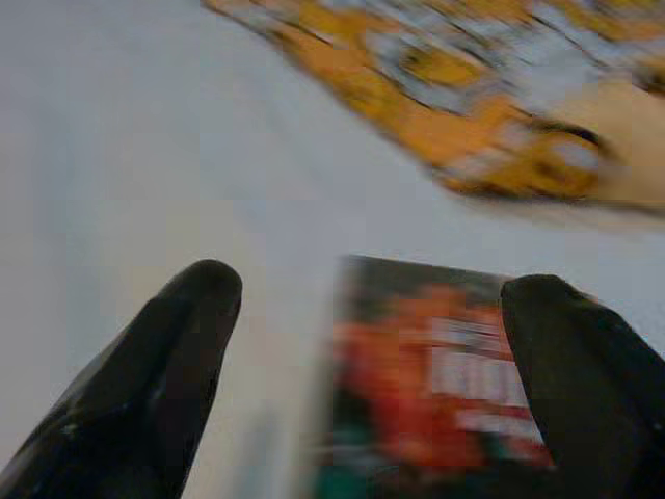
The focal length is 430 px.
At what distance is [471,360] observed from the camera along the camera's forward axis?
0.219 m

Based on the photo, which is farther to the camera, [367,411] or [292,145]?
[292,145]

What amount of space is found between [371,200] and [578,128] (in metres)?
0.148

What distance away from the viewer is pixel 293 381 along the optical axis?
0.212 metres

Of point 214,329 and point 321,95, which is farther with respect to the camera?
point 321,95

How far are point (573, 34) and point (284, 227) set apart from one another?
0.485m

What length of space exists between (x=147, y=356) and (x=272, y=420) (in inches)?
5.87

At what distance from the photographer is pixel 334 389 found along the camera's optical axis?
209 millimetres

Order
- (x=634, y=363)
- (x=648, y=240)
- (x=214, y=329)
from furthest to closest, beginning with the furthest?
(x=648, y=240)
(x=214, y=329)
(x=634, y=363)

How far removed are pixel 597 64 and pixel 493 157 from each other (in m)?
0.251

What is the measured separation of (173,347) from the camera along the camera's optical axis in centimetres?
6.6

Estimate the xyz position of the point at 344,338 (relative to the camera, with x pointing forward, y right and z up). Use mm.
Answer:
(228, 4, -46)

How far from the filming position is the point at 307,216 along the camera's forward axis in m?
0.296

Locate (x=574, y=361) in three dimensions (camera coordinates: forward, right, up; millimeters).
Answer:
(72, 40, -18)

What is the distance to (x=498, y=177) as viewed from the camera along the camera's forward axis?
12.43 inches

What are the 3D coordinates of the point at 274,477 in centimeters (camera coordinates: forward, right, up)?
(18.3, -2.7, -9.7)

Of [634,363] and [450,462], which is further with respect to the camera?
[450,462]

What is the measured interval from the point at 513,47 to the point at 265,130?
32.7 cm

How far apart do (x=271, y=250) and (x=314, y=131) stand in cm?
14.4

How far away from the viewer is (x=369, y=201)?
30.8 centimetres

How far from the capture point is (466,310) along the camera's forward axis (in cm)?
23.9

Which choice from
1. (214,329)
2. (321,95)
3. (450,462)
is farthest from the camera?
(321,95)

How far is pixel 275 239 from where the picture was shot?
0.920ft
